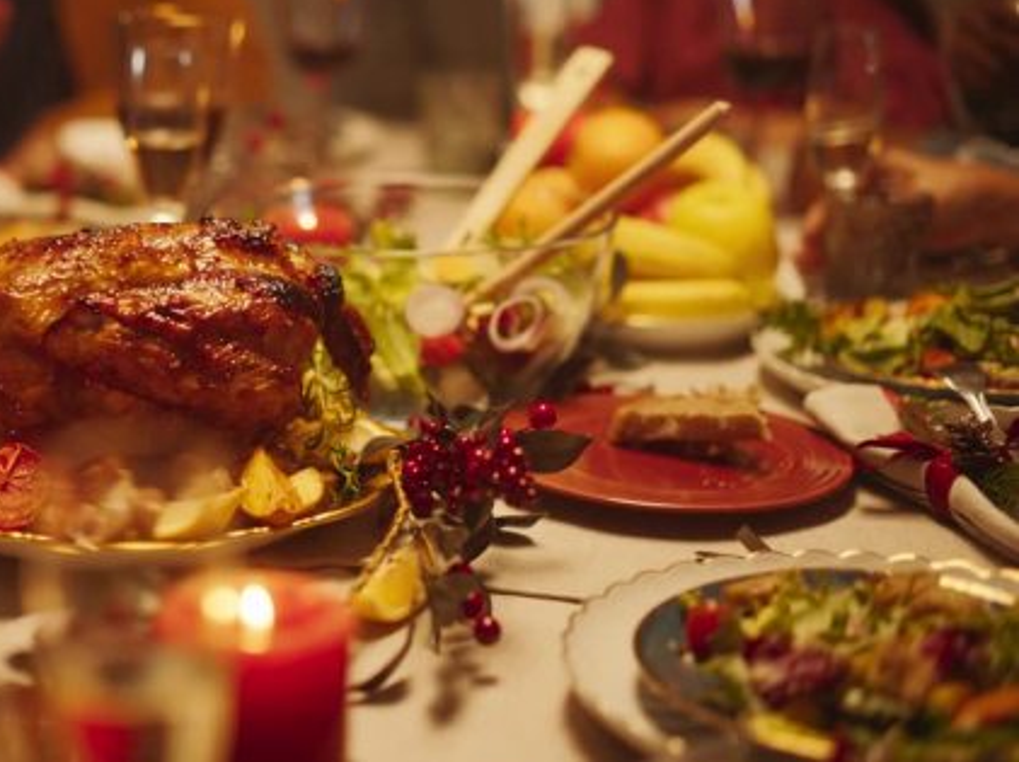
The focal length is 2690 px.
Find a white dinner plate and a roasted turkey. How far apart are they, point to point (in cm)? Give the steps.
White dinner plate: at (640, 596), depth ≈ 140.9 cm
Roasted turkey: at (110, 327), depth ≈ 153.8 cm
Gap across the image ≈ 31.4 cm
Depth gap = 153.8 − 140.9 = 12.9 cm
Distance = √(gap across the image² + depth gap²) = √(31.4² + 12.9²) = 33.9 cm
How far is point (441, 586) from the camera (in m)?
1.434
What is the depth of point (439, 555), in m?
1.454
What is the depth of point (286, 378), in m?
1.548
